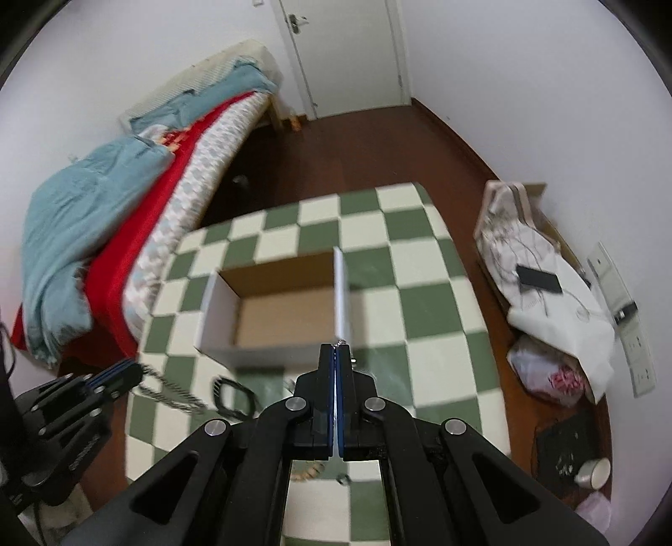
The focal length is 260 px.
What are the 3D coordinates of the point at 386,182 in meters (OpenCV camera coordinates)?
(0.256, -0.502, 1.179)

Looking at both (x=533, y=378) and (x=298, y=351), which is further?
(x=533, y=378)

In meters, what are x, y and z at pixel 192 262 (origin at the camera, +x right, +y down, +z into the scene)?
(-0.285, -0.047, 0.465)

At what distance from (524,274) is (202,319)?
0.70 metres

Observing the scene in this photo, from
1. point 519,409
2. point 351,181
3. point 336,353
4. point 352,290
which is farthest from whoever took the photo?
point 351,181

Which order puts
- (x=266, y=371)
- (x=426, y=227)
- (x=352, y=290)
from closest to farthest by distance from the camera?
(x=266, y=371), (x=352, y=290), (x=426, y=227)

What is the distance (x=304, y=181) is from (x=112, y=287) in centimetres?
112.5

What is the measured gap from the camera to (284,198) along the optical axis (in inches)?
50.19

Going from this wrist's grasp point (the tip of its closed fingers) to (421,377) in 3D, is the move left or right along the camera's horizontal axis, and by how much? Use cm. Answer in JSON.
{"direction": "right", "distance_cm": 9.7}

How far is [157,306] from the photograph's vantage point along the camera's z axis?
1.380ft

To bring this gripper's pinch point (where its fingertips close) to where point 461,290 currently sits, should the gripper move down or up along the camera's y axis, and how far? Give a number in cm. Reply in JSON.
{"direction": "up", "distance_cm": 3.1}

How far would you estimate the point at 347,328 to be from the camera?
11.33 inches

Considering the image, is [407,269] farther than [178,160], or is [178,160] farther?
[178,160]

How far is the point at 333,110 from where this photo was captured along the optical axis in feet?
6.08

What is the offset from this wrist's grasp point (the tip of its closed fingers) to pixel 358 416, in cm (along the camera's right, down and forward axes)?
(0.7, 0.6, -5.4)

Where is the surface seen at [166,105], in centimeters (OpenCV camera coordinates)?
(-142.7, -153.4, 144.4)

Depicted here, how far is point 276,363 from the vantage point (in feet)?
0.98

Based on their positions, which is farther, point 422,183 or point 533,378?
point 422,183

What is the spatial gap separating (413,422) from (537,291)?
2.166 ft

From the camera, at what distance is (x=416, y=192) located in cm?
44.1

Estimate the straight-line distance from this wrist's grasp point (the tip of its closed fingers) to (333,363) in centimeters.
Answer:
2.3

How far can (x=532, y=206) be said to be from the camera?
1.995 feet

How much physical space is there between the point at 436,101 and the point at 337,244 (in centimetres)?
165.1

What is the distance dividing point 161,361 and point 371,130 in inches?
71.24

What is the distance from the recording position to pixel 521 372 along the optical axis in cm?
53.7

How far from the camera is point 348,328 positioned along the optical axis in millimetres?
299

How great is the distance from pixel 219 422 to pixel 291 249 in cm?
37.0
